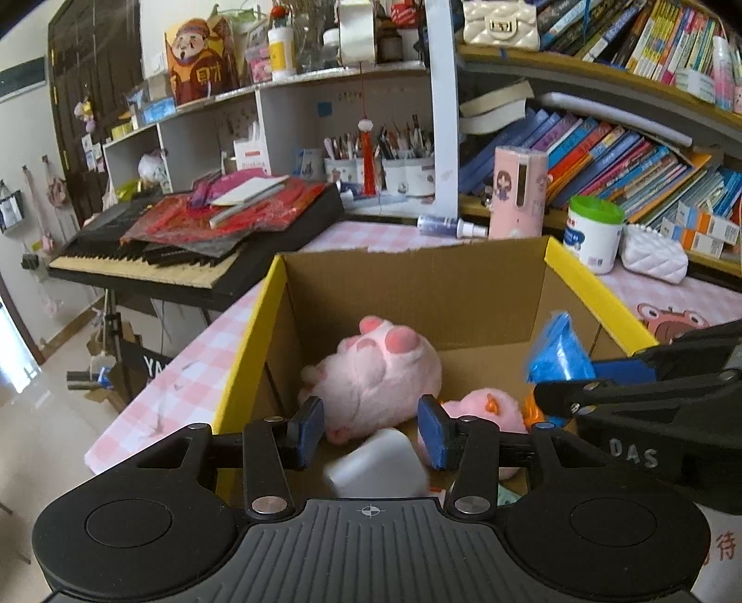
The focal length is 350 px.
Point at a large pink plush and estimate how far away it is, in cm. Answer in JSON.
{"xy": [371, 371], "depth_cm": 23.1}
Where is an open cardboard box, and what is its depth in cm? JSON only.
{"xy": [418, 287], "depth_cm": 29.4}
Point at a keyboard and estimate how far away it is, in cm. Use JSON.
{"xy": [164, 271], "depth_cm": 52.9}
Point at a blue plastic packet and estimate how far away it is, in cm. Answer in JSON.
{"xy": [559, 352], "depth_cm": 16.4}
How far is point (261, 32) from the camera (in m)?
0.668
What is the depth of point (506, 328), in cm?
32.8
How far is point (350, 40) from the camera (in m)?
0.409
